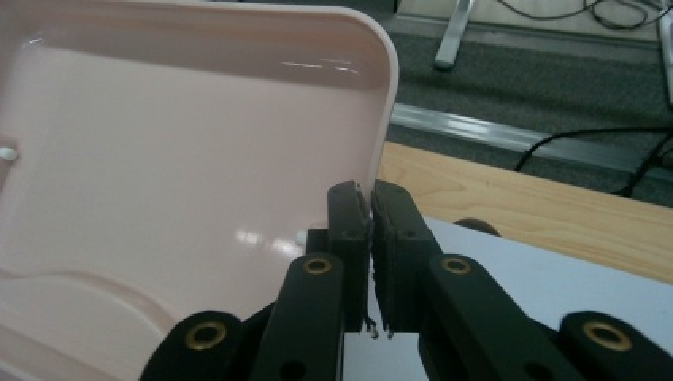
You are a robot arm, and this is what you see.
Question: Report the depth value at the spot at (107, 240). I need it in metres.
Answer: 0.202 m or so.

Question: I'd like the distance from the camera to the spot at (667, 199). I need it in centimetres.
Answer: Approximately 95.4 cm.

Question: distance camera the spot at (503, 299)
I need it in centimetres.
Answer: It's 6.2 cm away.

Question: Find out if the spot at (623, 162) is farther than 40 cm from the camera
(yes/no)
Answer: Yes

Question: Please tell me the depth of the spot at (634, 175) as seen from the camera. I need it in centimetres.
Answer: The camera is 99.8 cm from the spot at (634, 175).

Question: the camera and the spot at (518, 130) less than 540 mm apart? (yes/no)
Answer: No

